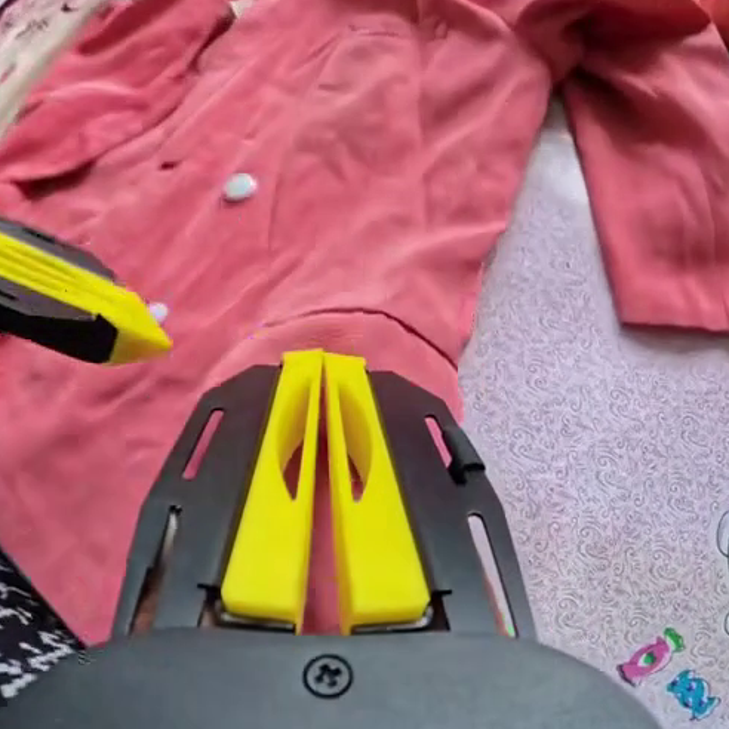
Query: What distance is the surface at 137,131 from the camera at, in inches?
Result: 15.6 in
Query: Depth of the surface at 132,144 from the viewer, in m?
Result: 0.387 m
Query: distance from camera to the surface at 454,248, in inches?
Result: 10.6 in
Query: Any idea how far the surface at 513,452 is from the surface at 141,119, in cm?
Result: 52.4 cm
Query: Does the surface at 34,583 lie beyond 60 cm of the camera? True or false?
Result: False
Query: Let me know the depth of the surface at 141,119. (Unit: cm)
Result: 40.3 cm
